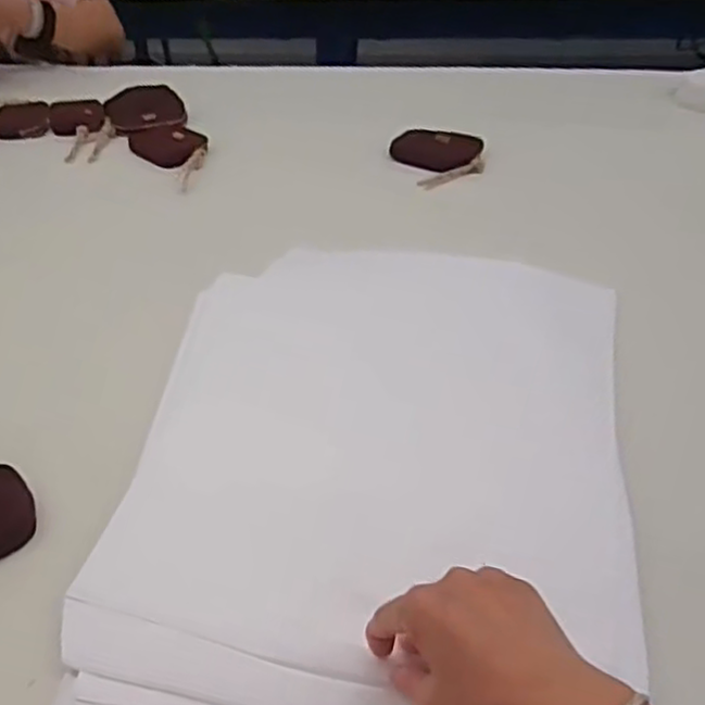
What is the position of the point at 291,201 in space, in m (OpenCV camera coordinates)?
(-0.088, -0.191, 0.988)

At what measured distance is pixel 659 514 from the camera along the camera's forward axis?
26.24 inches

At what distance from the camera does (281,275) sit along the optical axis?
816mm

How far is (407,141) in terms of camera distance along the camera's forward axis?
3.621 feet

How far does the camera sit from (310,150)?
1.082m

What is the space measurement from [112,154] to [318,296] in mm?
490

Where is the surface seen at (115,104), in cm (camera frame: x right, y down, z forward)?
(-39.5, -39.7, 120.7)

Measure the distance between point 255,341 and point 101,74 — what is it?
85.3cm

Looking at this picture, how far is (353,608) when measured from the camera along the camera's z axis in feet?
1.569

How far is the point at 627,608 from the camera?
50.8cm

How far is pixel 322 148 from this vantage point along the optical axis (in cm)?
109.2

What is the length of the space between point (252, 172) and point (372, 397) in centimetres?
50.0

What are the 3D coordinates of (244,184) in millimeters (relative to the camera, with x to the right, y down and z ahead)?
(-153, -221, 1012)

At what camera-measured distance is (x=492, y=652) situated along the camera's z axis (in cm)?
35.8

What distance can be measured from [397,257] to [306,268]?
0.100 meters

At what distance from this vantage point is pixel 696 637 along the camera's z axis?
0.611 m
